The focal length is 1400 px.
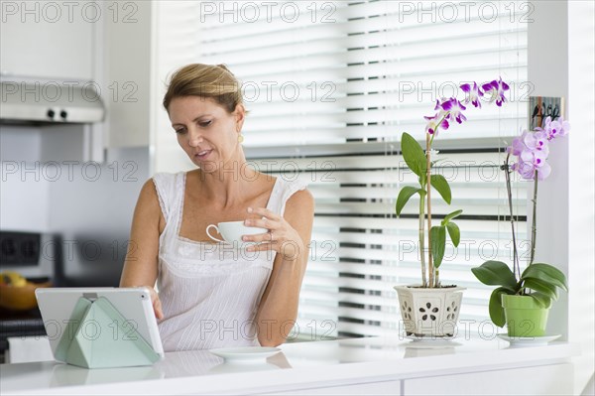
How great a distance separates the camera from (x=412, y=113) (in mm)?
4647

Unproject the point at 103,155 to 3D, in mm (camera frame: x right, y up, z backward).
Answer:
(-825, 181, -5950)

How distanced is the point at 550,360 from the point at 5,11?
3.02 metres

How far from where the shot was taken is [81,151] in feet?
19.6

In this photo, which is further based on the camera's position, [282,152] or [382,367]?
[282,152]

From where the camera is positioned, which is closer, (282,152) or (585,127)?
(585,127)

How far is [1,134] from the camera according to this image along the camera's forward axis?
631cm

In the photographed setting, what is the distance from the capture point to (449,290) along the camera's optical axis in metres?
3.40

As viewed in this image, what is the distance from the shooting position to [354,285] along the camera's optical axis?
16.0ft

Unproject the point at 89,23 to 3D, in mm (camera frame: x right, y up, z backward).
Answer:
(-881, 740, -5932)

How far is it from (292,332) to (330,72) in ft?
3.30

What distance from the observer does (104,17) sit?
5961 mm

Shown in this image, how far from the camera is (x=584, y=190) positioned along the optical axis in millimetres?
3639

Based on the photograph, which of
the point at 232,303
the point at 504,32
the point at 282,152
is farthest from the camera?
the point at 282,152

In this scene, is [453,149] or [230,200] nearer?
[230,200]

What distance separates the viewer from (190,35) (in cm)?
572

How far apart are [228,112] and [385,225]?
1230mm

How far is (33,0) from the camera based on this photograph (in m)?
5.70

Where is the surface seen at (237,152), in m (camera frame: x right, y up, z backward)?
(-0.16, 0.12, -3.72)

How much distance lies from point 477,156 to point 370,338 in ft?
3.10

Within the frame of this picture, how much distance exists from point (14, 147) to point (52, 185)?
0.89 ft

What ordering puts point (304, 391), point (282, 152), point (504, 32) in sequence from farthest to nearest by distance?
point (282, 152) → point (504, 32) → point (304, 391)

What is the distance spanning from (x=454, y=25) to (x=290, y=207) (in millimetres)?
1104
